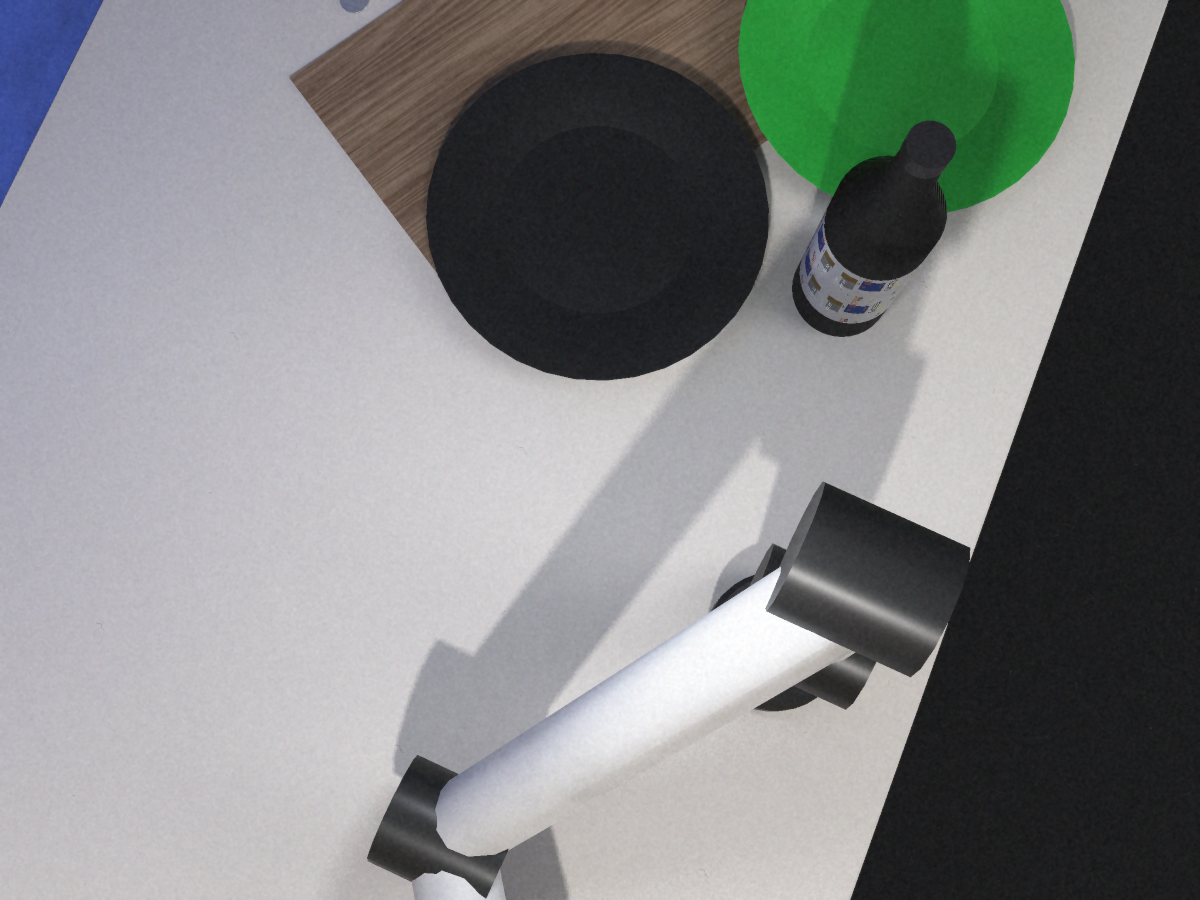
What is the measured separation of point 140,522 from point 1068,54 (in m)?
0.81

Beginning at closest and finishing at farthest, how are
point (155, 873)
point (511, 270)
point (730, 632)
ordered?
point (730, 632)
point (155, 873)
point (511, 270)

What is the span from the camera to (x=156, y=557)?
115.6 centimetres

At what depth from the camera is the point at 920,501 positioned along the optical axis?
46.37 inches

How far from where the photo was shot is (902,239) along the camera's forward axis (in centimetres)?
99.7

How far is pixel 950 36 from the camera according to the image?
4.074 feet

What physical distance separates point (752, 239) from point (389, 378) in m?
0.30

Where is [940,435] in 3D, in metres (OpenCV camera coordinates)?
(0.262, -0.011, 1.188)

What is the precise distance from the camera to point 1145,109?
86.87 inches

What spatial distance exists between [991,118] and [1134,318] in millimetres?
1021

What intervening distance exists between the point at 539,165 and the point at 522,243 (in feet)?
0.21

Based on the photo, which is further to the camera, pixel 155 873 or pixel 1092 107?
pixel 1092 107

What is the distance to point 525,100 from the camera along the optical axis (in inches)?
47.79

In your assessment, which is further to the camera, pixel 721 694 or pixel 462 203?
pixel 462 203

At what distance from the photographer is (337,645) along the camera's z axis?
3.763ft

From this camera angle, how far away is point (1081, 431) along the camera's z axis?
2.12 metres

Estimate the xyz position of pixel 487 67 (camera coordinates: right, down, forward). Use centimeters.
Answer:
(-9.0, -30.5, 123.1)
